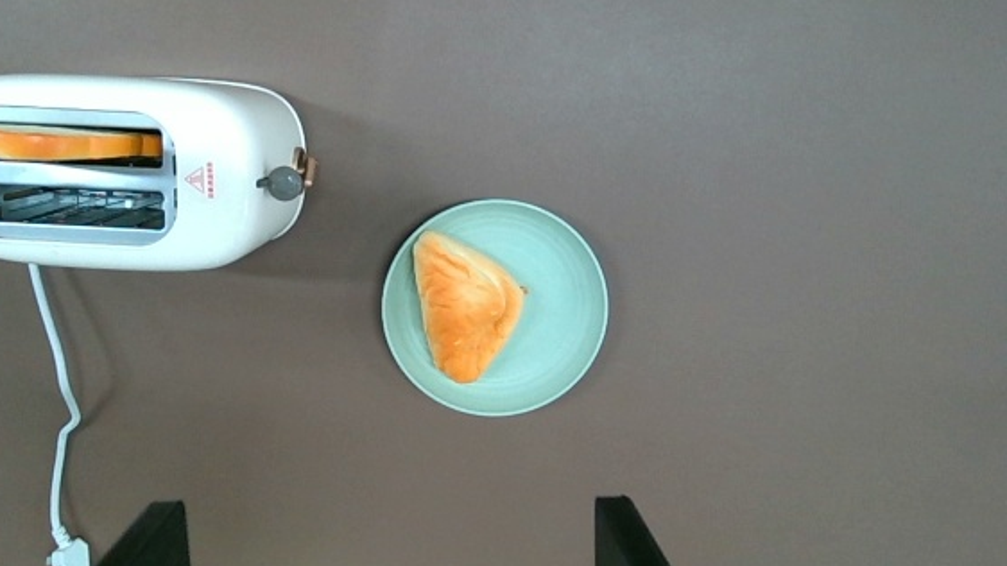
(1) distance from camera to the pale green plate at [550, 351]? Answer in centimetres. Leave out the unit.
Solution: 63.4
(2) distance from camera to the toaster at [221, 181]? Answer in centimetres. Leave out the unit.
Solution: 45.5
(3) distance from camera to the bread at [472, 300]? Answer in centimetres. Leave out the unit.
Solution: 58.7
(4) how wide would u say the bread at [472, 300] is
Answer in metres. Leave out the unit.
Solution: 0.097
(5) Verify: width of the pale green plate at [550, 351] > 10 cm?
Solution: yes
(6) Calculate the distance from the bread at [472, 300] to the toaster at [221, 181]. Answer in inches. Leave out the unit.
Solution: 9.2
